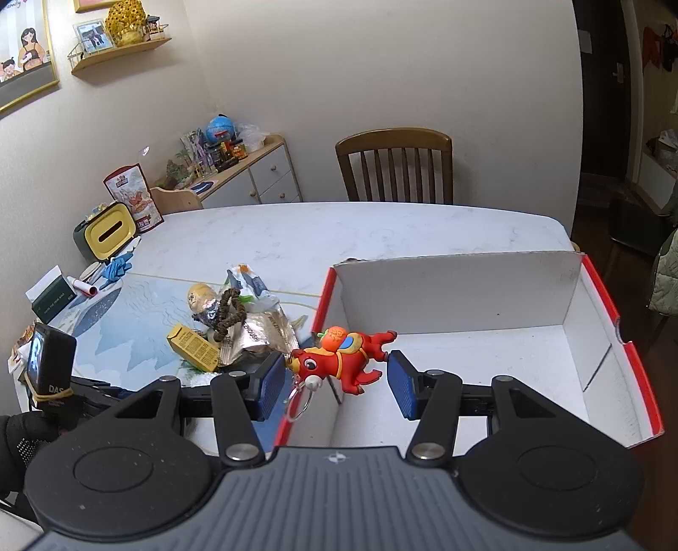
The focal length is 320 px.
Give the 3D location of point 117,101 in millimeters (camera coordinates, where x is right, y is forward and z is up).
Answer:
(-842, 851, 699)

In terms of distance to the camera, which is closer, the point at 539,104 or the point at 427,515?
the point at 427,515

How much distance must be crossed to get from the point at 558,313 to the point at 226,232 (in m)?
0.700

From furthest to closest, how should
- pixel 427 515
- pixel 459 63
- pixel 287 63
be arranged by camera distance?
1. pixel 287 63
2. pixel 459 63
3. pixel 427 515

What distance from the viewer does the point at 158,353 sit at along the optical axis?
446 mm

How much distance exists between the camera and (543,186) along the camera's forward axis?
1056mm

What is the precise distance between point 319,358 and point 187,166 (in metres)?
1.268

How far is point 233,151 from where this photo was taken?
1.205 meters

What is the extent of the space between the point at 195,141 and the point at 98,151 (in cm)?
46.7

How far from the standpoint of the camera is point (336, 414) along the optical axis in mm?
304

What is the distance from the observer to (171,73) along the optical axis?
1.053 m

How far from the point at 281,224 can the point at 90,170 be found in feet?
2.634

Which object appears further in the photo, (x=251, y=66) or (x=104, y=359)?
(x=251, y=66)

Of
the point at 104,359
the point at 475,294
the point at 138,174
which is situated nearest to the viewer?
the point at 475,294

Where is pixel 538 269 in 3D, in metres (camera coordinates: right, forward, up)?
(0.212, 0.284, 0.014)

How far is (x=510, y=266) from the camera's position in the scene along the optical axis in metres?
0.291

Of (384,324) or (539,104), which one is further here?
(539,104)

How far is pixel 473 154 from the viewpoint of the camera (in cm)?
110.2

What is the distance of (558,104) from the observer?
82.1 centimetres

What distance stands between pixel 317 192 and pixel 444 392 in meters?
1.484

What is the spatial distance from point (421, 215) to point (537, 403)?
21.84 inches

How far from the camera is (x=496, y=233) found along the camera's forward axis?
49.5 centimetres

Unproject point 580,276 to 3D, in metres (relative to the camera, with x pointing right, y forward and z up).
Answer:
(0.261, 0.266, 0.007)
